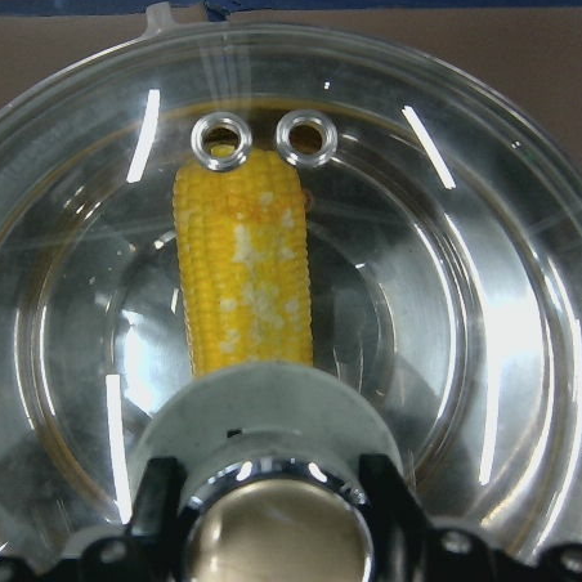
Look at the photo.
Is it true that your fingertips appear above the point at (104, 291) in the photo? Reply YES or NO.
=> NO
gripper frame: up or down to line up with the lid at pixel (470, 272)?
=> Up
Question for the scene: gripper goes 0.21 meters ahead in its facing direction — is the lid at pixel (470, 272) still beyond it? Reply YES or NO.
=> NO
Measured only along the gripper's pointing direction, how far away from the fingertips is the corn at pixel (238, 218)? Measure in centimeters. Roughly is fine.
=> Roughly 7 centimeters
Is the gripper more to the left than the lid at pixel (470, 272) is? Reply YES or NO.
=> YES
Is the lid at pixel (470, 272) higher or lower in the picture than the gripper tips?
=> Higher
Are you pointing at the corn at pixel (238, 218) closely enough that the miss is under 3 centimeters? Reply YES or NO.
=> NO
